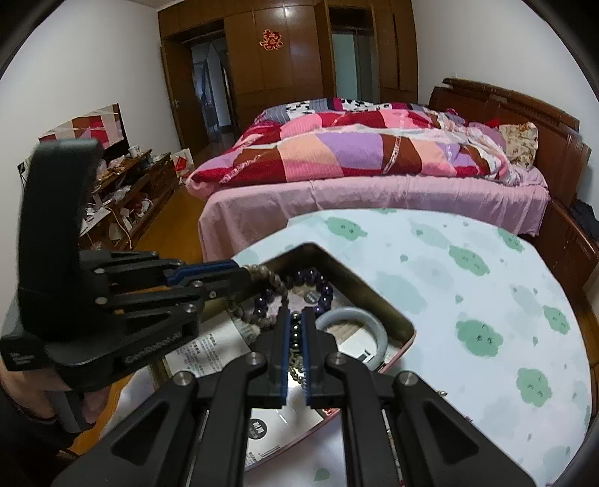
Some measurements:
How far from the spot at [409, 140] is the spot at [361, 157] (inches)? Around 11.6 in.
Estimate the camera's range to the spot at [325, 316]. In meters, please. The depth is 0.209 m.
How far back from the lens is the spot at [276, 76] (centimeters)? Close to 233.3 cm.
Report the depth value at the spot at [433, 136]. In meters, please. Roughly 0.878 m.
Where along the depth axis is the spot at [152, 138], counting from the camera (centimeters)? Roughly 207.2 cm.
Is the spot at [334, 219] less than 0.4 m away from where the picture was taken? yep
